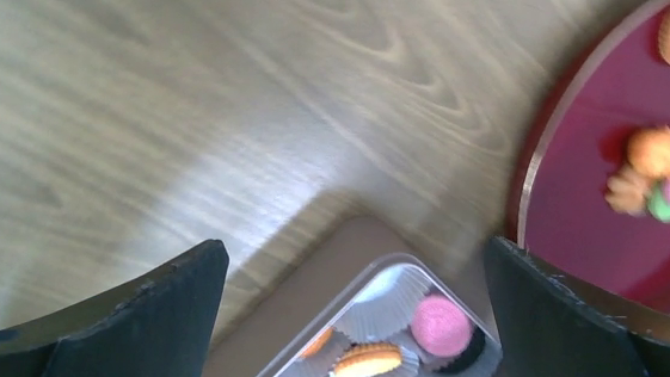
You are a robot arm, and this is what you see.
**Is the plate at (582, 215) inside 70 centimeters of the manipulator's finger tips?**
yes

